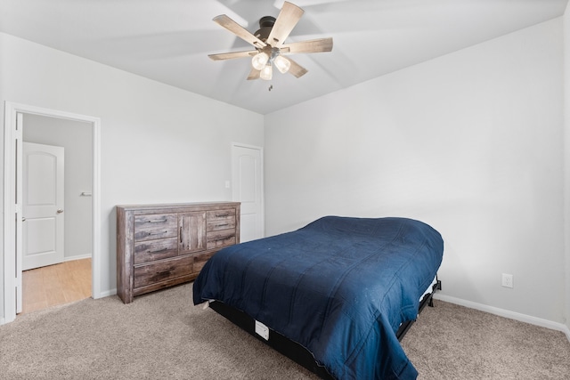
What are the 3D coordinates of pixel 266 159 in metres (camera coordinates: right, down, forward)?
(-0.34, -0.57, 4.59)

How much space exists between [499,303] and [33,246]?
6.16m

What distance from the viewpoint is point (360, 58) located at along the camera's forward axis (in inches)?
107

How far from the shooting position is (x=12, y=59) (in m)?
2.29

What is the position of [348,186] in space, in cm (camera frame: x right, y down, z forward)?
(91, -5, 347)

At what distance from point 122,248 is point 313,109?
10.5 ft

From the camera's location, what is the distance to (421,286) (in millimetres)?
1813

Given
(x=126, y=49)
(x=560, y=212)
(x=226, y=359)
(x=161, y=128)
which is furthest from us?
(x=161, y=128)

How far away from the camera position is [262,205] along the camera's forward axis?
4598 mm

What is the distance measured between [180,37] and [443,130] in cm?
289

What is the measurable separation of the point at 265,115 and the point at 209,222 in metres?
2.38

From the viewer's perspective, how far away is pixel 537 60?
2.20 meters

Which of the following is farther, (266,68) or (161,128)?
(161,128)

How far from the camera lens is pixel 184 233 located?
10.1 feet

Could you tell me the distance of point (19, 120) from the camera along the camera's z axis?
2414mm

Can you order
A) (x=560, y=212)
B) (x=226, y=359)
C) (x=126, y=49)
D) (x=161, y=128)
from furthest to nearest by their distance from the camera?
1. (x=161, y=128)
2. (x=126, y=49)
3. (x=560, y=212)
4. (x=226, y=359)

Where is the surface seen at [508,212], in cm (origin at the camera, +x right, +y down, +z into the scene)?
(212, 21, 231)

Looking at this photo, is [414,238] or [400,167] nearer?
[414,238]

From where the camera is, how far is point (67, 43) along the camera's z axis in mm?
2412

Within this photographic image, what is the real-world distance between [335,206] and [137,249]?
8.48 feet

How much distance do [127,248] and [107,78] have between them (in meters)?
1.99

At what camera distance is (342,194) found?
3.54m

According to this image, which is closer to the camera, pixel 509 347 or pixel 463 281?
pixel 509 347
